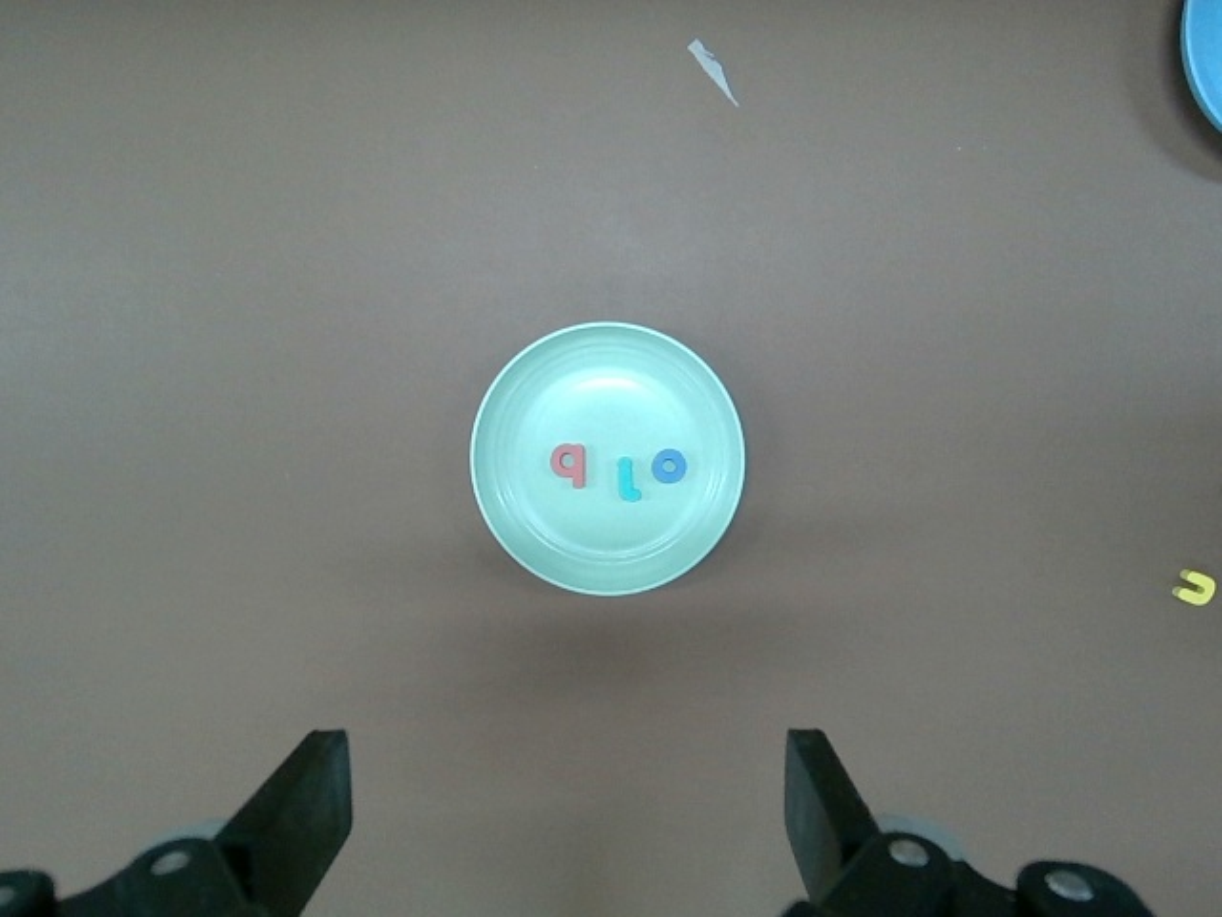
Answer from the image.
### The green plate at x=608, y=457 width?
19.6 cm.

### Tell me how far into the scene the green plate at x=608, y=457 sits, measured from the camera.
55.0 cm.

